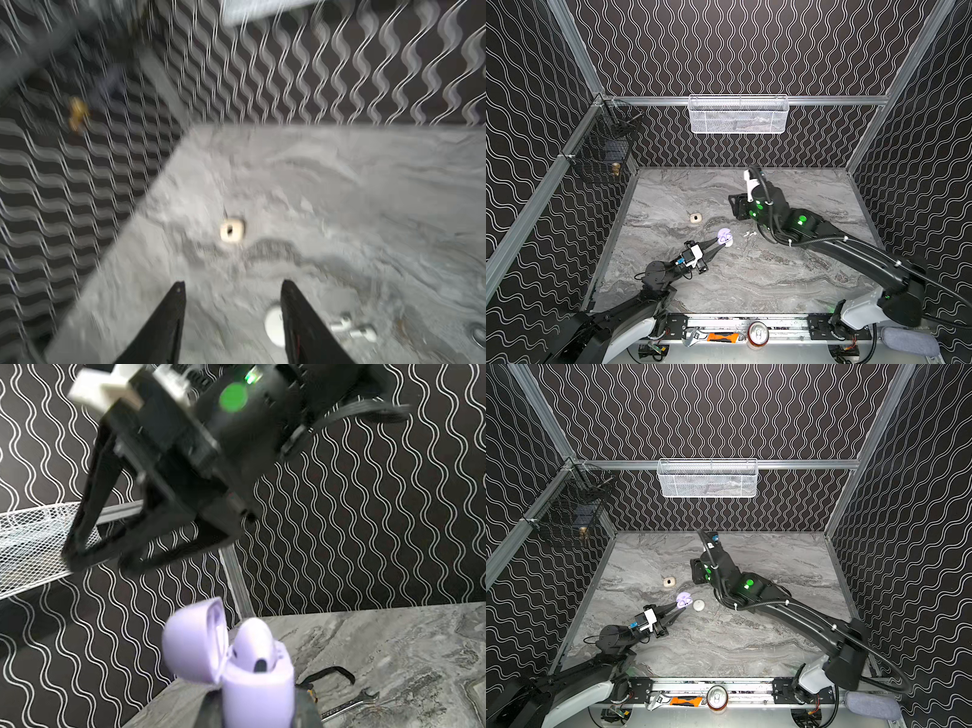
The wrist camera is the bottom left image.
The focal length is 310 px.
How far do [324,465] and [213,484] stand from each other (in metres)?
0.648

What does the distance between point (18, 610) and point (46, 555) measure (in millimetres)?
161

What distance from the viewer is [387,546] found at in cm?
71.5

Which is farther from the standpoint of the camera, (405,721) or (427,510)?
(427,510)

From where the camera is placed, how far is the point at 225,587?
3.264 feet

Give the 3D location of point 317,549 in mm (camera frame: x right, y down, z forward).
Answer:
(207, 6, 826)

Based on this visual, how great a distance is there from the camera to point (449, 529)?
62.9cm

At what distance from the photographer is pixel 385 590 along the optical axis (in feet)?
2.464

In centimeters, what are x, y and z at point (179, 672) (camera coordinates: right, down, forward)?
(-1.8, 3.3, 8.8)

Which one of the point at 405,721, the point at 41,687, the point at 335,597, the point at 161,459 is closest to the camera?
the point at 161,459

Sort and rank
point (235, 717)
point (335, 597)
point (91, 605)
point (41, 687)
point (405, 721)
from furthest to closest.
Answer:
1. point (335, 597)
2. point (91, 605)
3. point (41, 687)
4. point (405, 721)
5. point (235, 717)

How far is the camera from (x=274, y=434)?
163mm

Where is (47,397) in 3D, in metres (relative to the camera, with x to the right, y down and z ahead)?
(-0.418, -0.301, 0.680)

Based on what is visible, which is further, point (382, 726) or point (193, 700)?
point (193, 700)

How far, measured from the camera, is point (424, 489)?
63.5 cm

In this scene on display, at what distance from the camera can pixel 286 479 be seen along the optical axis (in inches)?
32.25

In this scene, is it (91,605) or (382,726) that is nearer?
(382,726)

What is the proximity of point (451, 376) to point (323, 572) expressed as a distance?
50.2 cm

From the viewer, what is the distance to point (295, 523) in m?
0.843

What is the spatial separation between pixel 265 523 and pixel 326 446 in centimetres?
27.6

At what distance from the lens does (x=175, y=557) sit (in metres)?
0.217

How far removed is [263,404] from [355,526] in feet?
2.127

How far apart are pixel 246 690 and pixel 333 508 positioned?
28.91 inches
